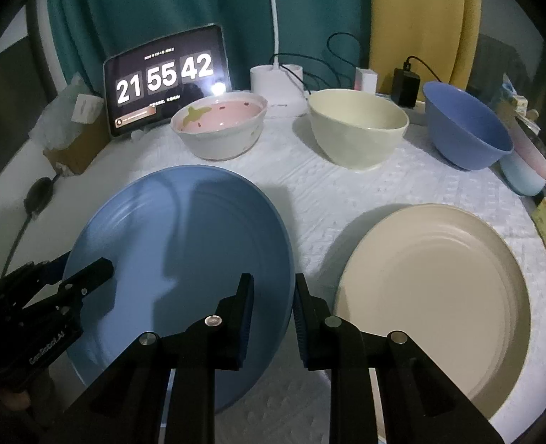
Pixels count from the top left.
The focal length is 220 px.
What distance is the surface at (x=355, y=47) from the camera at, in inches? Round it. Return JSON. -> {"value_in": 12}
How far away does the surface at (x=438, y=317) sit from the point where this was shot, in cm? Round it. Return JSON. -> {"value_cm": 13}
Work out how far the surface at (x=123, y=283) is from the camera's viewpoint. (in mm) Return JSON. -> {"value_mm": 145}
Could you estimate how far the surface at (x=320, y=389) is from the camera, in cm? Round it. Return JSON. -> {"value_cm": 11}
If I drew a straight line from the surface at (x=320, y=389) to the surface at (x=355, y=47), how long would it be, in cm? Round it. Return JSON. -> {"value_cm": 50}
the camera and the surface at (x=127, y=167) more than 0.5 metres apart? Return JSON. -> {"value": false}
